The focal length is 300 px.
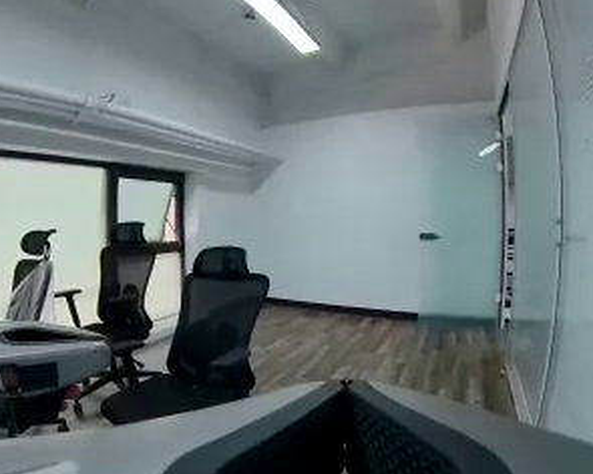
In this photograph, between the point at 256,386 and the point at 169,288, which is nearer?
the point at 256,386

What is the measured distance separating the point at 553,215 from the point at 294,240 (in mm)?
2716

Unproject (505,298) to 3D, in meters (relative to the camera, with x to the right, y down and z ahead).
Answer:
(1.871, 0.556, 2.301)

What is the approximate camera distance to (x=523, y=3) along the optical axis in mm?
986

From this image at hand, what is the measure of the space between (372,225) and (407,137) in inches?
37.01

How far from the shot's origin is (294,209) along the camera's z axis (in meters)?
3.434

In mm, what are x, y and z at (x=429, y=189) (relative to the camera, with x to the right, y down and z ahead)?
(1230, -456, 2648)

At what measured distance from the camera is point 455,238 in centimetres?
253.9

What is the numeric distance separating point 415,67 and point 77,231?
3382 millimetres

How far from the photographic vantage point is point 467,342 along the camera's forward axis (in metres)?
2.235

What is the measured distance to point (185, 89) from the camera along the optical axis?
276.8 centimetres

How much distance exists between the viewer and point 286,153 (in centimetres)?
346.3

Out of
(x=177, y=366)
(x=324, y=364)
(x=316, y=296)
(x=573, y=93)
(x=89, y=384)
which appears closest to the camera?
(x=573, y=93)

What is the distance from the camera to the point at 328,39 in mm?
2751

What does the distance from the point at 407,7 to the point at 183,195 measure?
2848 millimetres

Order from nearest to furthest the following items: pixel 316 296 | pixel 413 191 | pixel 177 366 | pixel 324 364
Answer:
pixel 177 366
pixel 324 364
pixel 413 191
pixel 316 296

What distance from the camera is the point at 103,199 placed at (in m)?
2.525

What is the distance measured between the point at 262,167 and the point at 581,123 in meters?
3.276

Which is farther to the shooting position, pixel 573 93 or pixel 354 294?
pixel 354 294

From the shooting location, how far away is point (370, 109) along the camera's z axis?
2916 millimetres

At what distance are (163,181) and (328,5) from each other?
7.386 ft

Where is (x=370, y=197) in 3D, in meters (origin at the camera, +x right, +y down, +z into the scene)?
(0.736, -0.399, 2.963)

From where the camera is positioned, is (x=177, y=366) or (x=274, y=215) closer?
(x=177, y=366)
